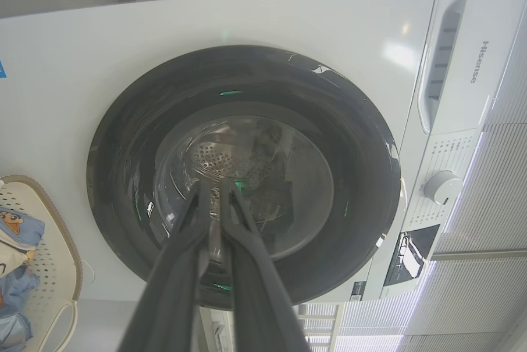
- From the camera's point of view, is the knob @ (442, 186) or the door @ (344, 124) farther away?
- When the door @ (344, 124) and the knob @ (442, 186) are compared by camera distance, the farther is the knob.
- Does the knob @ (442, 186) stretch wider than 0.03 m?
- Yes.
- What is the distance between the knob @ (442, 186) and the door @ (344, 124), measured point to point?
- The distance separating the knob @ (442, 186) and the door @ (344, 124) is roughly 0.232 m.
